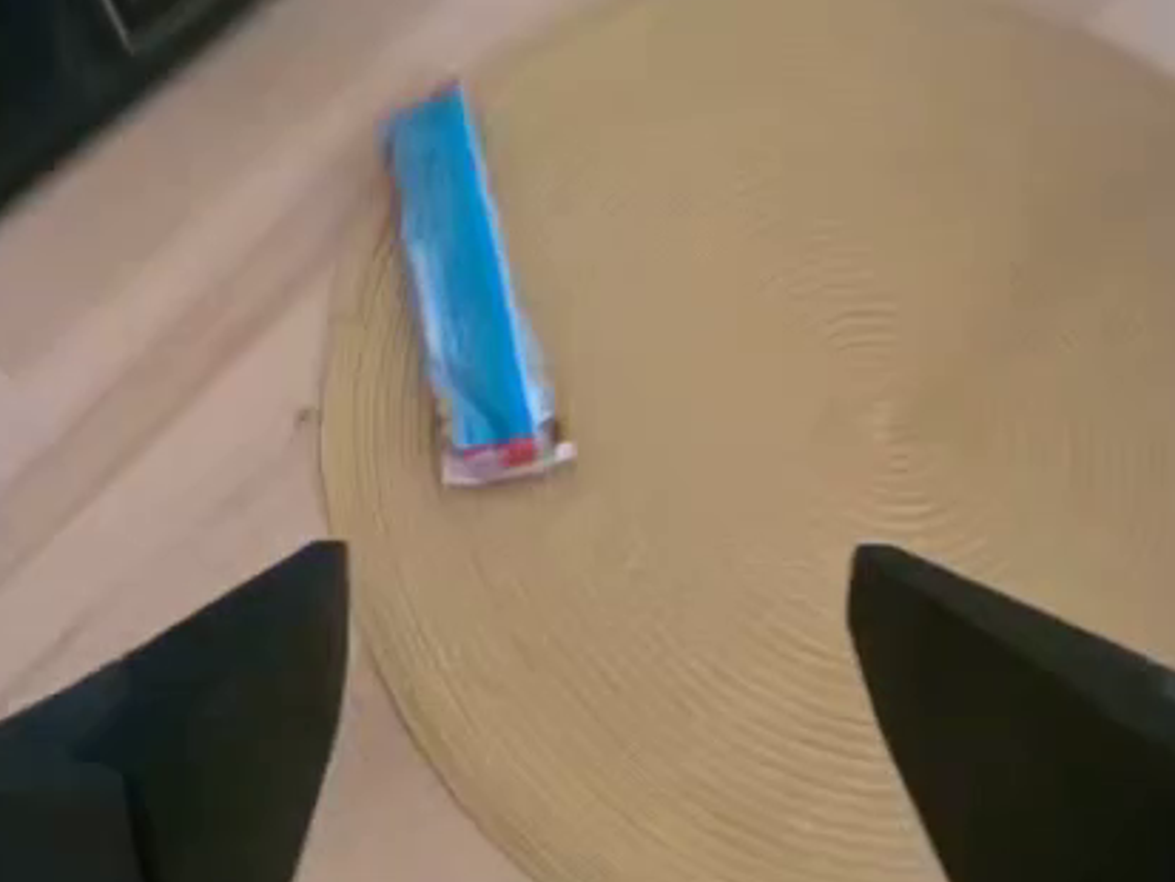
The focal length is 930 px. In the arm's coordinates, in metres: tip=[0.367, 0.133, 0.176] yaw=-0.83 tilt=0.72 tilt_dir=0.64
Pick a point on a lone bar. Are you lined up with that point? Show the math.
Lone bar: pixel (482, 300)
Spot straight below the gripper: (492, 721)
Error right in the picture ≈ -0.006 m
Error up in the picture ≈ 0.124 m
Picture right, in the arm's axes = (cos(yaw), sin(yaw)) = (cos(-0.83), sin(-0.83)) = (0.675, -0.738)
Picture up, in the arm's axes = (-sin(yaw), cos(yaw)) = (0.738, 0.675)
Move = error right * picture right + error up * picture up = -0.006 * (0.675, -0.738) + 0.124 * (0.738, 0.675) = (0.087, 0.088) m
Target = tip + move = (0.367, 0.133) + (0.087, 0.088) = (0.454, 0.221) m
Distance to move = sqrt(0.087^2 + 0.088^2) = 0.124 m
Lined up (within 0.02 m)? 0.124 >= 0.02, so no
